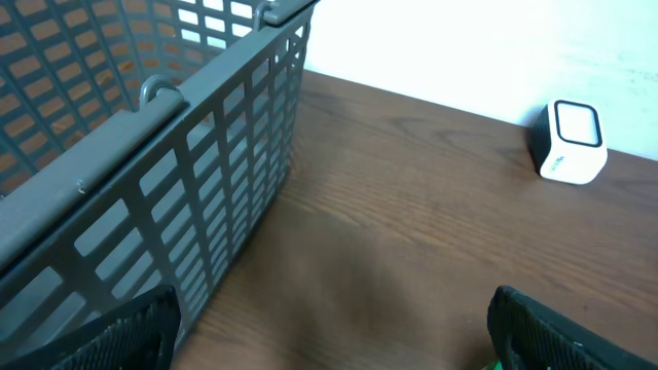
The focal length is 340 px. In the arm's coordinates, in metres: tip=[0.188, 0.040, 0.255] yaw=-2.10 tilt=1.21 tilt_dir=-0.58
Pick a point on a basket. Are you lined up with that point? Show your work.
Basket: pixel (129, 219)
Where the gripper would land, going straight down: below the image
Error right in the image ≈ -0.087 m
Error up in the image ≈ 0.050 m
Image right, in the arm's axes = (cos(yaw), sin(yaw)) = (cos(-2.10), sin(-2.10)) = (-0.505, -0.863)
Image up, in the arm's axes = (-sin(yaw), cos(yaw)) = (0.863, -0.505)
Move = error right · image right + error up · image up = -0.087 · (-0.505, -0.863) + 0.050 · (0.863, -0.505) = (0.087, 0.050) m
New position = tip + move = (0.188, 0.040) + (0.087, 0.050) = (0.275, 0.090) m
Length of the move = √(0.087² + 0.050²) = 0.100 m
Lined up (within 0.02 m)? 0.100 ≥ 0.02, so no
